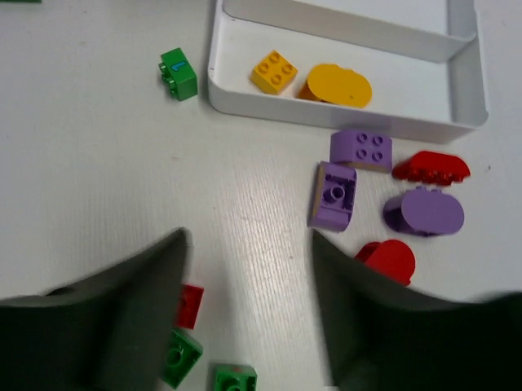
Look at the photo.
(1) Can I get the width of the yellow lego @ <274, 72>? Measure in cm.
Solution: 4 centimetres
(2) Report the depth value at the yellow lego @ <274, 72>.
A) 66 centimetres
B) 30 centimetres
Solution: B)
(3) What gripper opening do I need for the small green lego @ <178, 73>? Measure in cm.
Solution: 3 centimetres
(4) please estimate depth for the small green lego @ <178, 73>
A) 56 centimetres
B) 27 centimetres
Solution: B)
